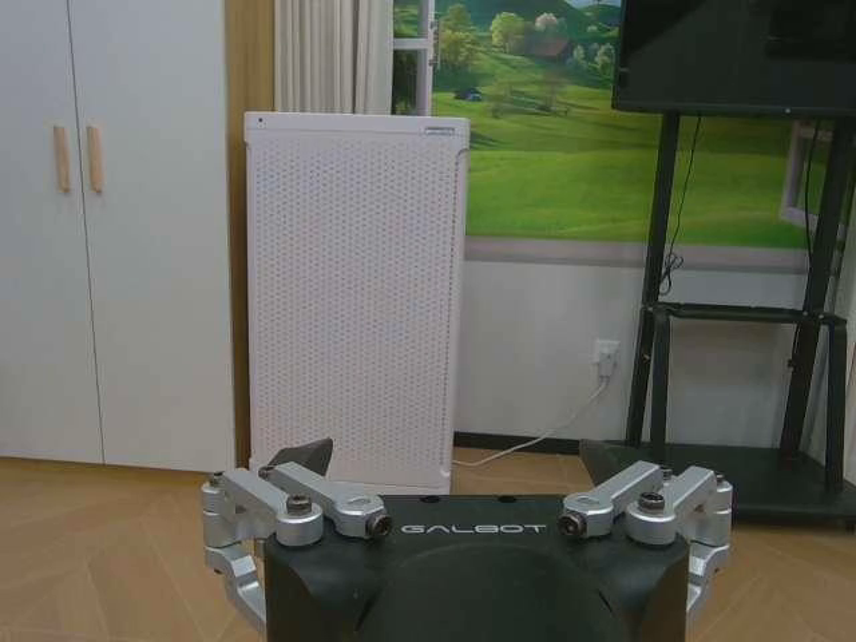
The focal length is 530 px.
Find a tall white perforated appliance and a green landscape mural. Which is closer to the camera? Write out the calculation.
Tall white perforated appliance: pixel (355, 293), depth ~ 135.3 cm
Green landscape mural: pixel (562, 149), depth ~ 174.5 cm
Compare the depths: 135.3 < 174.5
Closer: tall white perforated appliance
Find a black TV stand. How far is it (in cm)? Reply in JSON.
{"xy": [800, 385], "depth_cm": 170.8}
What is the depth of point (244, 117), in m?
1.424
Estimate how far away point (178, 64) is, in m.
1.306
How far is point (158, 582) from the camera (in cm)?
115.7
